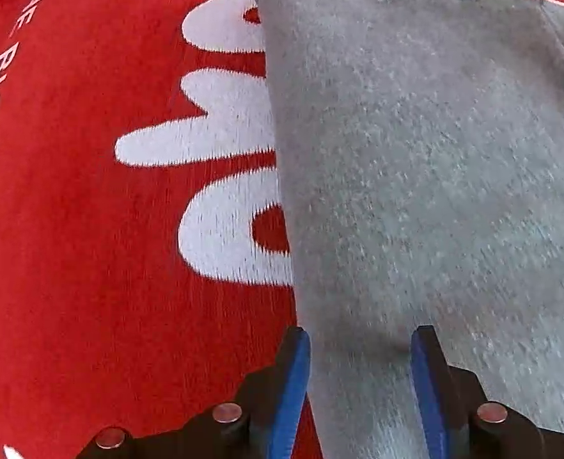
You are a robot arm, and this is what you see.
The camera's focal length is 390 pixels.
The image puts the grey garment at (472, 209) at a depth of 13.6cm.
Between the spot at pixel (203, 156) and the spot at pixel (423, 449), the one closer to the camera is the spot at pixel (423, 449).
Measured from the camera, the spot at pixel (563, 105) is 14.2cm away.
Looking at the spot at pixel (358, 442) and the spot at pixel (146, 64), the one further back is the spot at pixel (146, 64).
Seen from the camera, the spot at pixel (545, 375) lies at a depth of 12.5cm.
